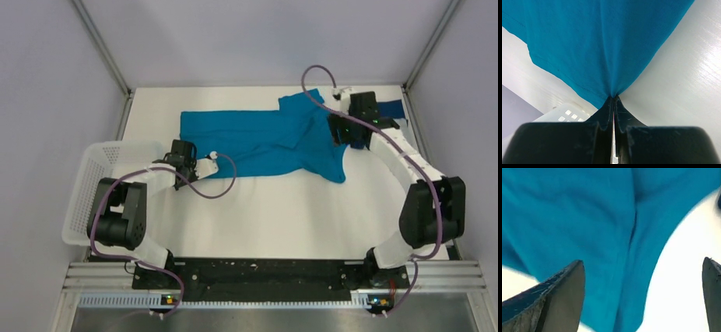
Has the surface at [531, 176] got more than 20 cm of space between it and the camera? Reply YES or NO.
YES
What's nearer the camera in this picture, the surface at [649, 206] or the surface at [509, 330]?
The surface at [509, 330], I think.
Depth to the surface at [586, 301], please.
It's 28.5 cm away.
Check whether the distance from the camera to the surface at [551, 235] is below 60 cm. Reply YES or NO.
YES
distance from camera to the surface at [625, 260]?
The surface at [625, 260] sits about 27.7 cm away.
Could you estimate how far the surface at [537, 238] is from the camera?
It's roughly 27.9 cm from the lens.
